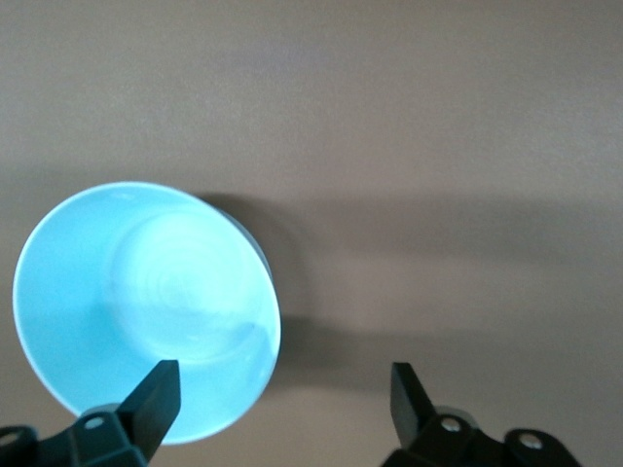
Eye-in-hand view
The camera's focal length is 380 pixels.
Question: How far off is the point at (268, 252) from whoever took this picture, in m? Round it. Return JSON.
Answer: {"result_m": 0.20}

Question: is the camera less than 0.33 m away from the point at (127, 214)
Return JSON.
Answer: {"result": true}

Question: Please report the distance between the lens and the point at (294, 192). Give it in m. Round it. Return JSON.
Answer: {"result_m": 0.19}

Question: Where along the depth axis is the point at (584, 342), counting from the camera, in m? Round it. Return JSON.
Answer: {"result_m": 0.20}

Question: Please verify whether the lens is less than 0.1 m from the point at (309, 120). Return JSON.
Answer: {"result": false}

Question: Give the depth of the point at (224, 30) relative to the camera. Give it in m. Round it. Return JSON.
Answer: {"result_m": 0.18}

